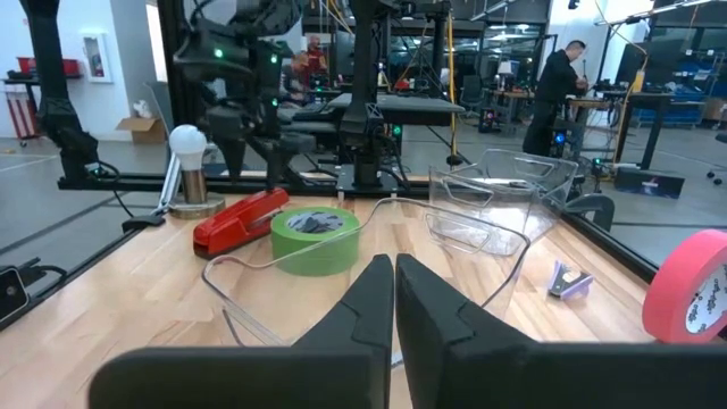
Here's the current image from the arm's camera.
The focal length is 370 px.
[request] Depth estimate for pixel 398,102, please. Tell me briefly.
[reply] About 4.2 ft from the camera.
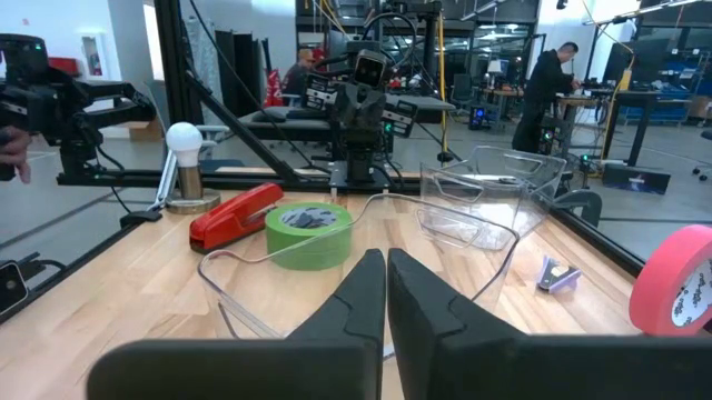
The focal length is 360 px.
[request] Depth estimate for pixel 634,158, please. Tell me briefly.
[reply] About 12.9 ft from the camera.
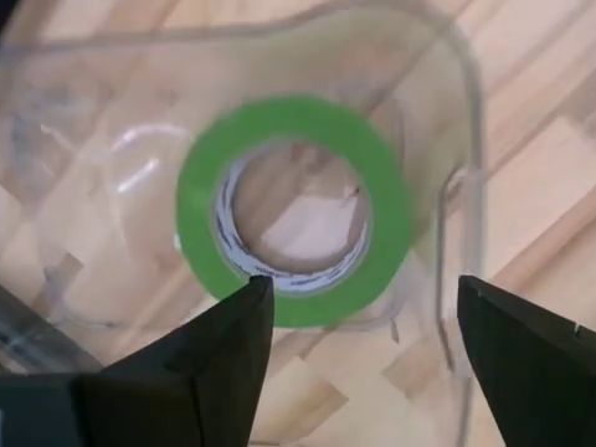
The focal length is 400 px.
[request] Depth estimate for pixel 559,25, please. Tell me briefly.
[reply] About 0.6 ft from the camera.
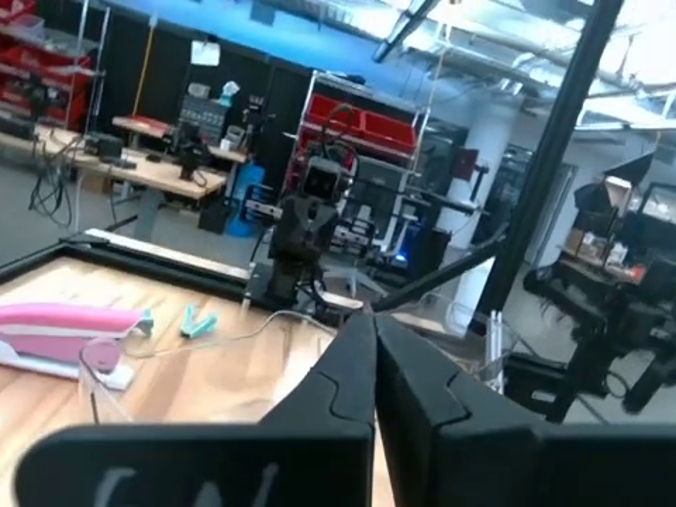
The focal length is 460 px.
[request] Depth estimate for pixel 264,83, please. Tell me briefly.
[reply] About 14.6 ft from the camera.
